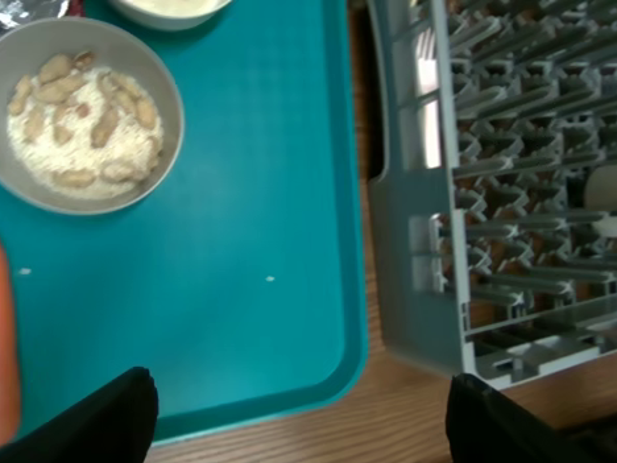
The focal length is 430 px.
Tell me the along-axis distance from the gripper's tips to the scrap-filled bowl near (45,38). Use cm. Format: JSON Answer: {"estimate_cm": 22.0}
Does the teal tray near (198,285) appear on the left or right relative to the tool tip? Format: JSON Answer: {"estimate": "left"}
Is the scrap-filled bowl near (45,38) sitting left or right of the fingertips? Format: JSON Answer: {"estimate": "left"}
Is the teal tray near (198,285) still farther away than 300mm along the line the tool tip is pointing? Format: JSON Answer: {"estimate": false}
